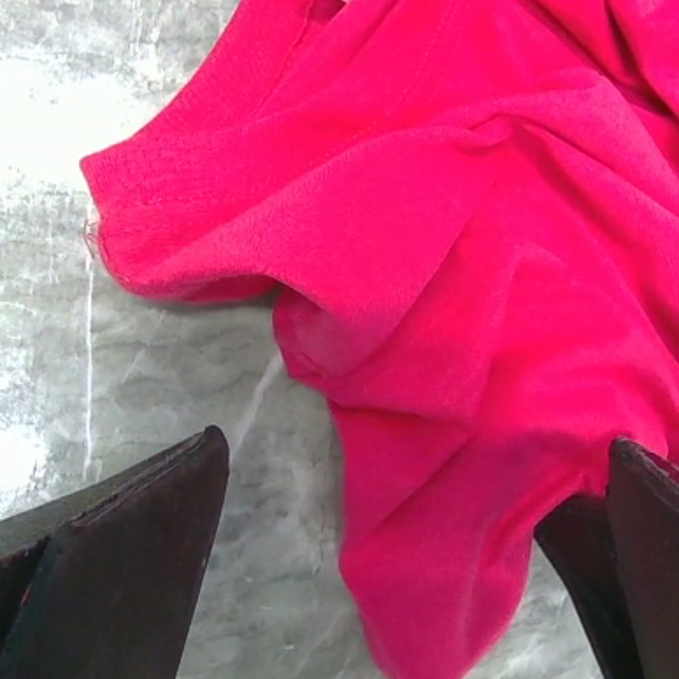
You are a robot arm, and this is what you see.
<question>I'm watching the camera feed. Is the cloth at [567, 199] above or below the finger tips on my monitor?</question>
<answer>The cloth at [567, 199] appears above the finger tips in the image.</answer>
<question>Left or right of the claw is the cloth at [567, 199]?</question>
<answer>Pretty sure it's right.</answer>
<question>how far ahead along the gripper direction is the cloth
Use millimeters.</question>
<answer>Something like 93 mm.</answer>
